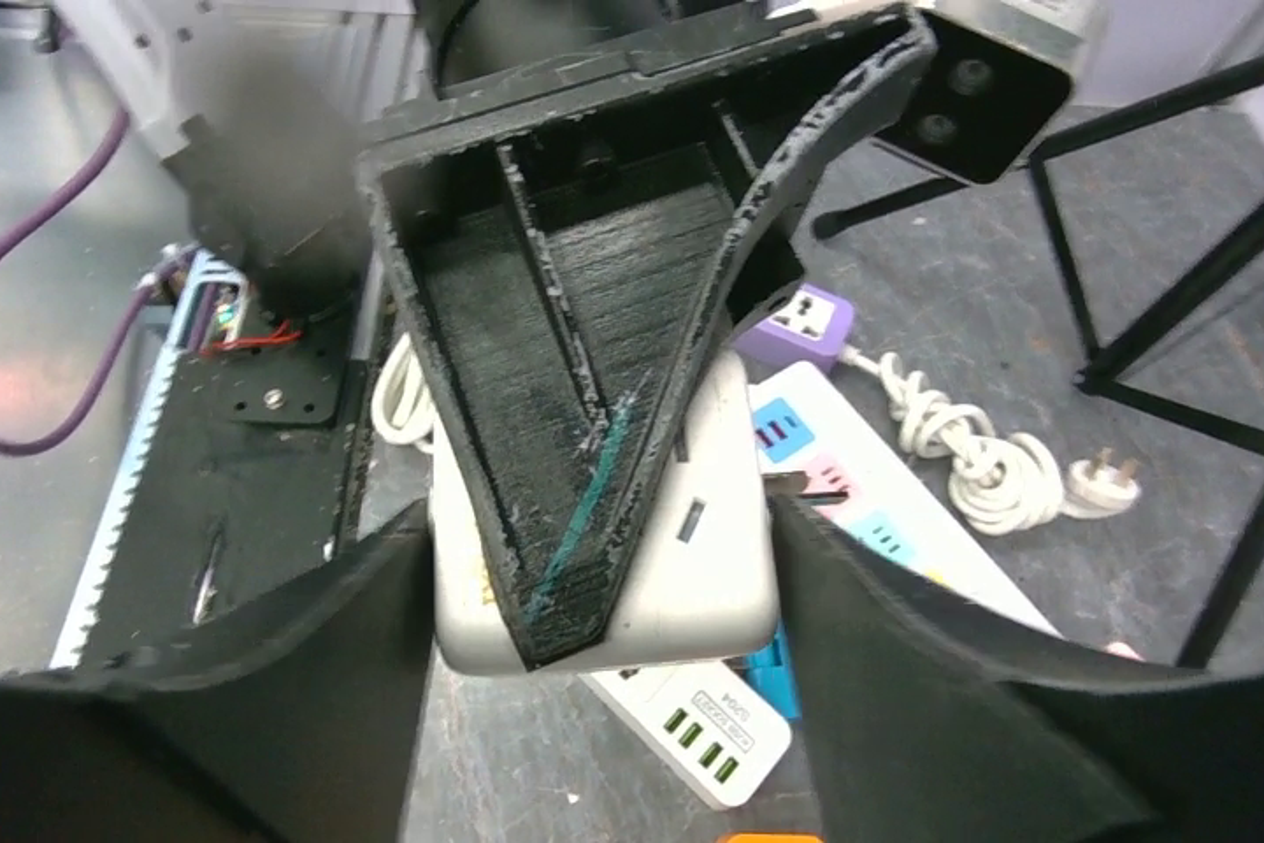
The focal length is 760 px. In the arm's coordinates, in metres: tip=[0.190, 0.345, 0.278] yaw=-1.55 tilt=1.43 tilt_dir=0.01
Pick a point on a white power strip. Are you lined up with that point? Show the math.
White power strip: at (689, 706)
Spot straight below the gripper: (610, 511)
Offset right in the image ≈ 0.055 m
Offset up in the image ≈ 0.008 m, after correcting for the viewing angle (in raw pixels, the point is below the landing spot)
Image right, in the arm's axes = (cos(yaw), sin(yaw)) = (cos(-1.55), sin(-1.55)) = (0.021, -1.000)
Image up, in the arm's axes = (-sin(yaw), cos(yaw)) = (1.000, 0.021)
Move = offset right × image right + offset up × image up = 0.055 × (0.021, -1.000) + 0.008 × (1.000, 0.021) = (0.009, -0.055) m
Goal = tip + move = (0.190, 0.345) + (0.009, -0.055) = (0.199, 0.290) m
Distance to move = √(0.009² + (-0.055)²) = 0.056 m
Lined up (within 0.02 m)? 0.056 ≥ 0.02, so no
